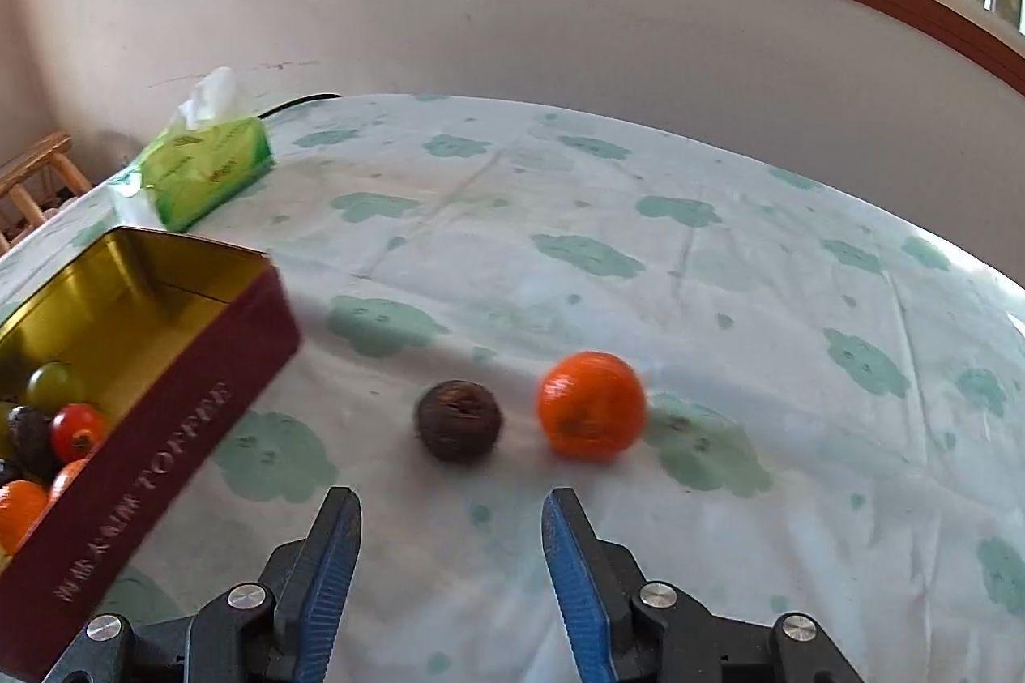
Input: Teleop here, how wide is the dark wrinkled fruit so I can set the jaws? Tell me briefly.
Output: Somewhere near 0.036 meters.
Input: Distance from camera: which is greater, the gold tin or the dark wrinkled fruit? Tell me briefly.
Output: the gold tin
